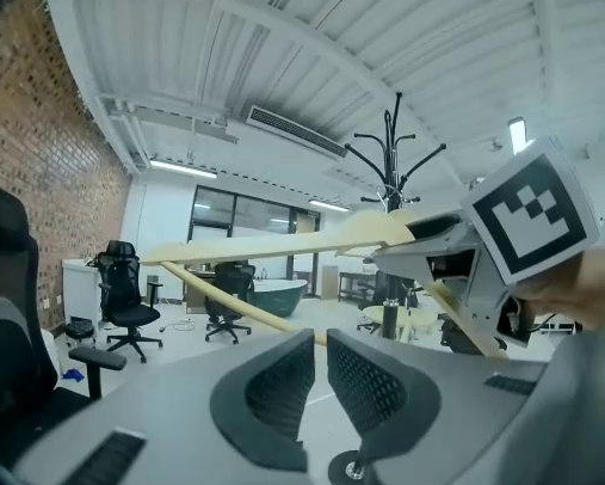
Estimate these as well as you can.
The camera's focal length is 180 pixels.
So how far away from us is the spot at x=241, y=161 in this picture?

around 4.61m

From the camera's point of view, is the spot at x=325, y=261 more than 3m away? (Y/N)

Y

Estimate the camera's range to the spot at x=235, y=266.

around 2.96m

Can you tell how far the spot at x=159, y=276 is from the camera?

around 4.47m

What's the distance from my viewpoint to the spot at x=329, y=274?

around 7.15m

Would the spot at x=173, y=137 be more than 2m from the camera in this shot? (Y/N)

Y

